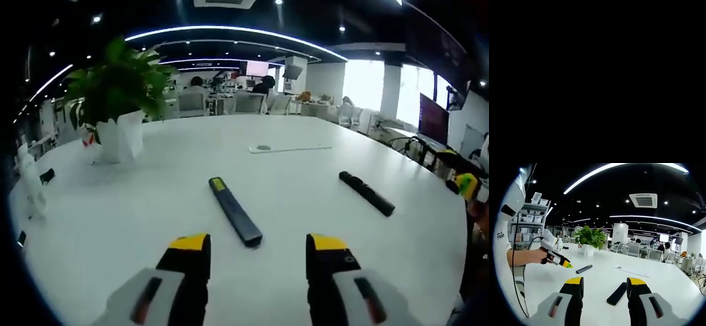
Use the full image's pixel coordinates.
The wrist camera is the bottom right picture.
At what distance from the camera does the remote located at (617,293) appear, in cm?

22.5cm or so.

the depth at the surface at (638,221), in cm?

It's about 467.6cm away.

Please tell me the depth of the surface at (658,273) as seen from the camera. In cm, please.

I'd say 40.3cm.

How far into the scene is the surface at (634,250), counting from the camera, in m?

Roughly 2.481m.

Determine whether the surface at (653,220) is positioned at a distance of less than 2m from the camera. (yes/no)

No

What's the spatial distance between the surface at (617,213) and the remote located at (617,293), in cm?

Best guess: 447.4cm.

